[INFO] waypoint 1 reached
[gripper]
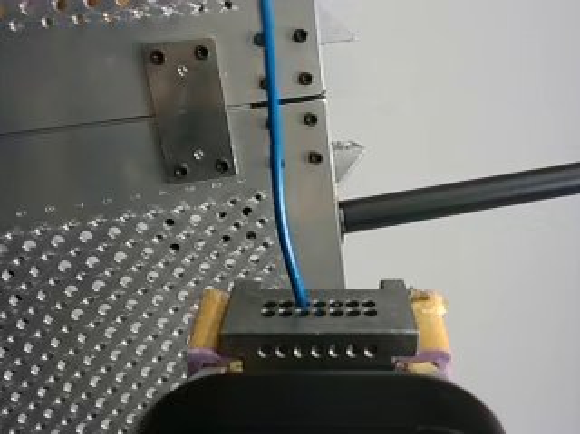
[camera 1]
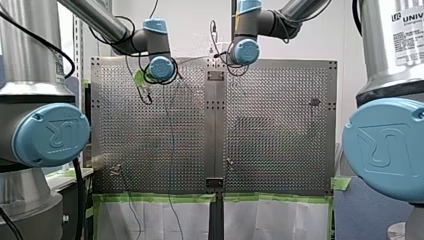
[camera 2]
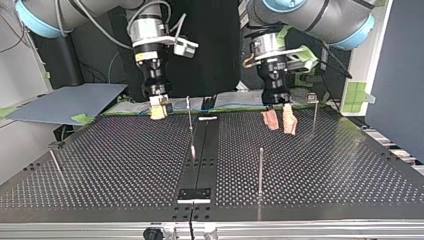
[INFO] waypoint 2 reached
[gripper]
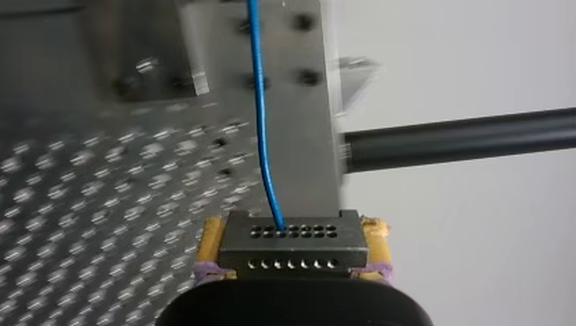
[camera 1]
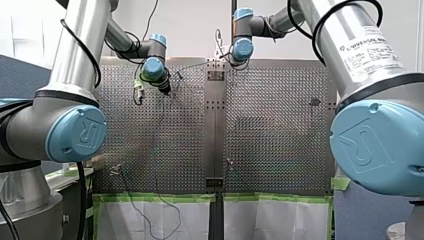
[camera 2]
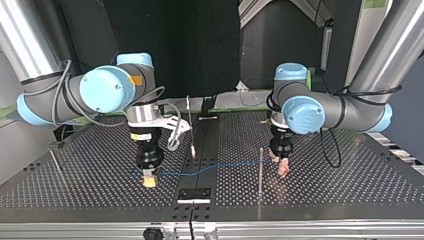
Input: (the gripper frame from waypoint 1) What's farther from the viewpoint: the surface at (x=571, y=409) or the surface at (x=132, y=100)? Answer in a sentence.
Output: Given the surface at (x=571, y=409) and the surface at (x=132, y=100), the farther one from the lens is the surface at (x=571, y=409).
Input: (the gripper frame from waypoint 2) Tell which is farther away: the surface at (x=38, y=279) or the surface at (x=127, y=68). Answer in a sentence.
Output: Seen from the camera, of the surface at (x=38, y=279) and the surface at (x=127, y=68) the further one is the surface at (x=38, y=279).
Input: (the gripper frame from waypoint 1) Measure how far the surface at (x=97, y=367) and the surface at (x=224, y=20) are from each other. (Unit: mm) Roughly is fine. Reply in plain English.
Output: Straight-line distance, the surface at (x=97, y=367) to the surface at (x=224, y=20): 284 millimetres.
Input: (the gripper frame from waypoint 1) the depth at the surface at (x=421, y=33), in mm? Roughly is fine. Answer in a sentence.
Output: The photo places the surface at (x=421, y=33) at a depth of 844 millimetres.
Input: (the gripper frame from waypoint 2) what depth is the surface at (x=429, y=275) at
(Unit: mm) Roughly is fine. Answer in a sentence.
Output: Looking through the camera, the surface at (x=429, y=275) is about 373 millimetres away.
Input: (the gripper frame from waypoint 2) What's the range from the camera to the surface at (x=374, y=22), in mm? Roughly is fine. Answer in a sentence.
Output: Along the camera's viewing axis, the surface at (x=374, y=22) is 278 millimetres out.
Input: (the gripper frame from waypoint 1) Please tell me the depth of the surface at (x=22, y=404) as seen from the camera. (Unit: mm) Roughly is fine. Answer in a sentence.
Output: The camera sees the surface at (x=22, y=404) at a depth of 438 millimetres.
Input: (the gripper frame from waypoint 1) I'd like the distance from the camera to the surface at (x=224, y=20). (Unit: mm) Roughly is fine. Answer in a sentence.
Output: The photo places the surface at (x=224, y=20) at a depth of 392 millimetres.
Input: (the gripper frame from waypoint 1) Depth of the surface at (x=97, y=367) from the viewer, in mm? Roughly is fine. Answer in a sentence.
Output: The estimated depth of the surface at (x=97, y=367) from the camera is 440 millimetres.
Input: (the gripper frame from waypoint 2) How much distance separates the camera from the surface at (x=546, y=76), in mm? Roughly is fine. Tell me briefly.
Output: The depth of the surface at (x=546, y=76) is 304 millimetres.
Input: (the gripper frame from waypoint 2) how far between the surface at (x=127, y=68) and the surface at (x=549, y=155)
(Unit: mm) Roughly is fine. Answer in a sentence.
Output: Measured point to point, the surface at (x=127, y=68) and the surface at (x=549, y=155) are 321 millimetres apart.
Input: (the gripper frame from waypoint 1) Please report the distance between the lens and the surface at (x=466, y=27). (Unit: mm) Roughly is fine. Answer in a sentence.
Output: The surface at (x=466, y=27) appears at a camera distance of 852 millimetres.
